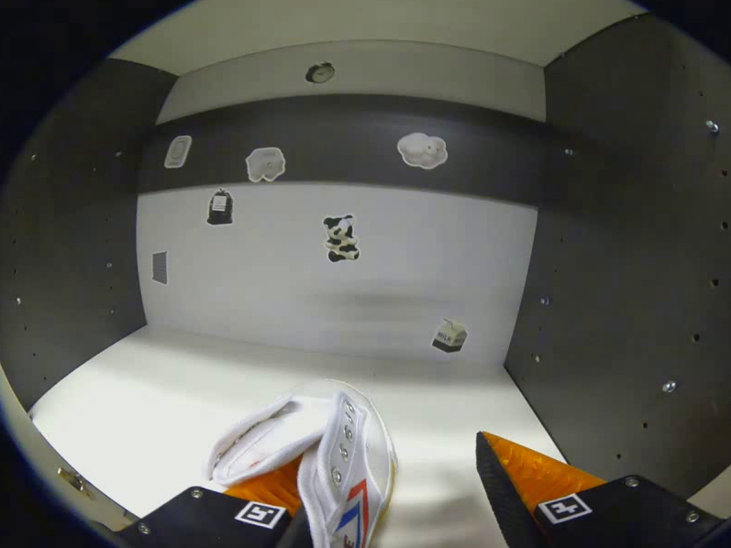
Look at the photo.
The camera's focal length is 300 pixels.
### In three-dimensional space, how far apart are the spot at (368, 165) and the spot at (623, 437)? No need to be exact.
From the spot at (368, 165) to the spot at (623, 437) it is 33 cm.

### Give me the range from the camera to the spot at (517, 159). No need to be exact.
The spot at (517, 159) sits 25 cm from the camera.

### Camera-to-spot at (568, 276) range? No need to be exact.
The distance from the camera to the spot at (568, 276) is 20 cm.

